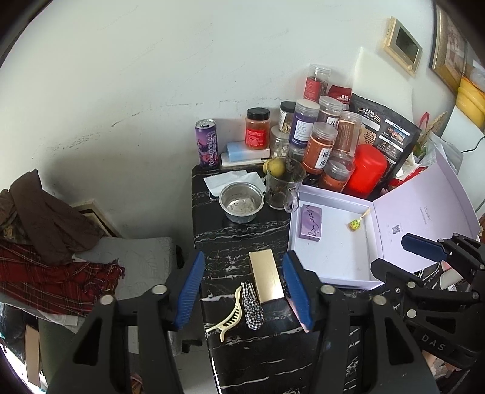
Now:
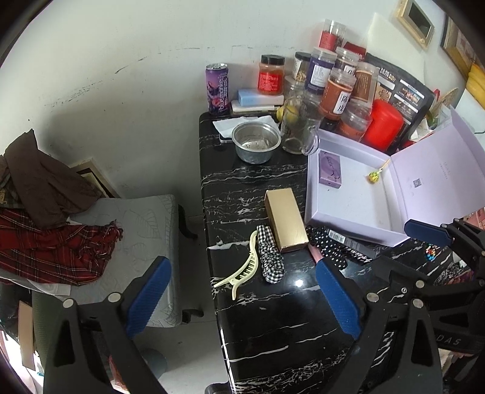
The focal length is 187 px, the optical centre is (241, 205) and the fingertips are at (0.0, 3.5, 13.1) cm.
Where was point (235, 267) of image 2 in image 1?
[223, 316]
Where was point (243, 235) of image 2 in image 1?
[230, 289]
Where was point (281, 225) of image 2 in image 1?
[261, 283]
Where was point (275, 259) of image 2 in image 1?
[256, 310]
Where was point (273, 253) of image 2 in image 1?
[254, 305]
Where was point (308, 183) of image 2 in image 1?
[289, 239]
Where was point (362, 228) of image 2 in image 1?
[339, 281]
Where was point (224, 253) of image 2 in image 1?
[214, 304]
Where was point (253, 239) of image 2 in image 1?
[238, 294]
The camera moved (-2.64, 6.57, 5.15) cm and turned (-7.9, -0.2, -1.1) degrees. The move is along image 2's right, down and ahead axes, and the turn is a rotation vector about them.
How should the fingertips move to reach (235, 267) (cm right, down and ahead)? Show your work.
Match in image 1: (223, 316)
Lens distortion: too large to triangulate
Depth ≈ 27.8 cm
Right of the camera ≈ -1.0 cm
Down from the camera ≈ 9.6 cm
Offset = (right, down, depth) - fingertips = (-1.0, 9.6, 27.8) - (0.0, 3.5, 13.1) = (-1.0, 6.1, 14.7) cm
Between the fingers? no
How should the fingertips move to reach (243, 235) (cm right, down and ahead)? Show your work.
Match in image 1: (230, 289)
Lens distortion: too large to triangulate
Depth ≈ 30.3 cm
Right of the camera ≈ 0.3 cm
Down from the camera ≈ 5.1 cm
Offset = (right, down, depth) - fingertips = (0.3, 5.1, 30.3) - (0.0, 3.5, 13.1) = (0.3, 1.6, 17.2) cm
Between the fingers? no
